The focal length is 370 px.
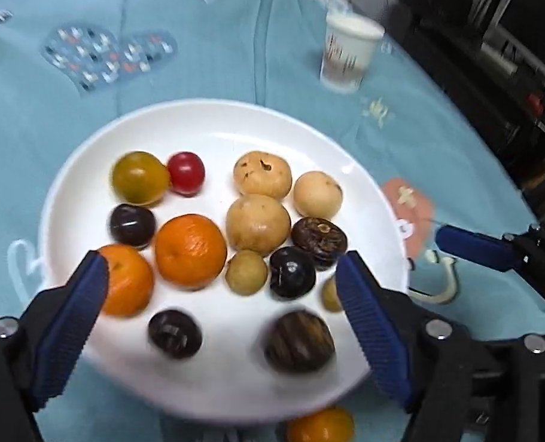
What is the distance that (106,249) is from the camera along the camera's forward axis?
195 mm

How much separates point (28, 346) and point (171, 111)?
25.1 cm

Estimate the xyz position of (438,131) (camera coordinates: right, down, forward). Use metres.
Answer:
(0.204, -0.099, 0.406)

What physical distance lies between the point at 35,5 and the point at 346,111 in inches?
17.64

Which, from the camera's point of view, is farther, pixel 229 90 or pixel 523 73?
pixel 523 73

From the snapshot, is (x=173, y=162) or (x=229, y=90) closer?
(x=173, y=162)

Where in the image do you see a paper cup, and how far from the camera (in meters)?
[347, 60], 0.387 meters

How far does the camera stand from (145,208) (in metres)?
0.233

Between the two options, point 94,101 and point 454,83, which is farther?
point 454,83

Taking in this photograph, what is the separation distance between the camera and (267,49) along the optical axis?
0.440m

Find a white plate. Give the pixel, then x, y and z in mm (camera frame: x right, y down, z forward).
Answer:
(221, 110), at (-43, -95, 304)

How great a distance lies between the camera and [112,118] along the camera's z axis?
0.993ft

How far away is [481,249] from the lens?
0.648ft

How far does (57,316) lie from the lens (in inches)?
3.03

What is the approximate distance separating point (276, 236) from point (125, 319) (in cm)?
11.2

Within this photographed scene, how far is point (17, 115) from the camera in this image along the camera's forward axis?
26.9cm

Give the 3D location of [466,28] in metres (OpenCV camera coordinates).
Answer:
(0.686, -0.604, 0.992)

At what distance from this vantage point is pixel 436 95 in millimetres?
463

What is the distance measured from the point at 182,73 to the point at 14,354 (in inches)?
14.28

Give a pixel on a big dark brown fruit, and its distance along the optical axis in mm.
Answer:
[299, 340], 205 mm
